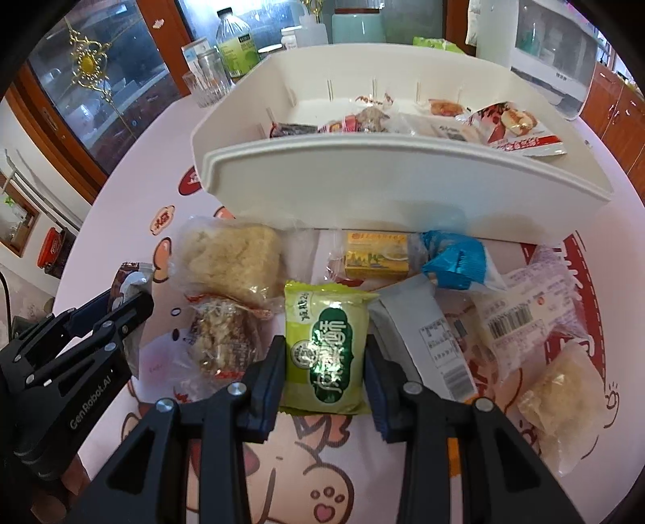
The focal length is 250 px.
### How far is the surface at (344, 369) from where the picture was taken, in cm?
10.3 centimetres

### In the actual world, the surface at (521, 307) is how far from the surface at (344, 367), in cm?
10.5 centimetres

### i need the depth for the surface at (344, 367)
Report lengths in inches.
4.1 inches

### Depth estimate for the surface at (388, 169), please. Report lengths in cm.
11.6 centimetres

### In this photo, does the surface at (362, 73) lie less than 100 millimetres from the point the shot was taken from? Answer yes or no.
no

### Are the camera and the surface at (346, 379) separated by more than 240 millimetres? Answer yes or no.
no

